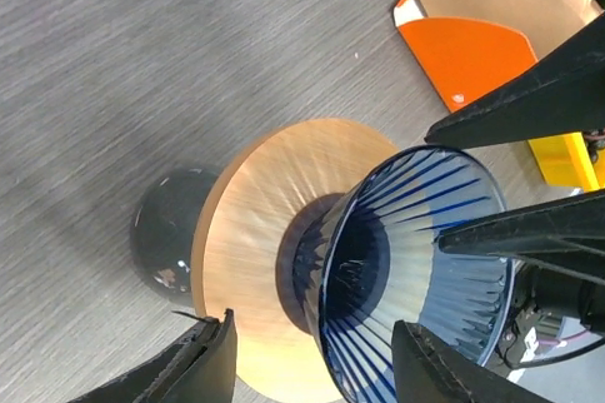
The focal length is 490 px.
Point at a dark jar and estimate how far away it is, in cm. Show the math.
Pixel: (168, 229)
Edge pixels: (155, 290), (181, 166)
Apparent size = √((181 − 155)² + (290 − 166)²) = 127 px
True size ≈ 7.8 cm
Depth = focal length × true size / apparent size = 490 × 7.8 / 127 = 30.1 cm
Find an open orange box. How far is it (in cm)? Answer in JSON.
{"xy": [468, 55], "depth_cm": 37.7}
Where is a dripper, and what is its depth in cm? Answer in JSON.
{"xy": [418, 279], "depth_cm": 21.1}
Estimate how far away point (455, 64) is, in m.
0.392
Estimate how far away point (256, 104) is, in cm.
32.7
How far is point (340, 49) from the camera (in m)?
0.362
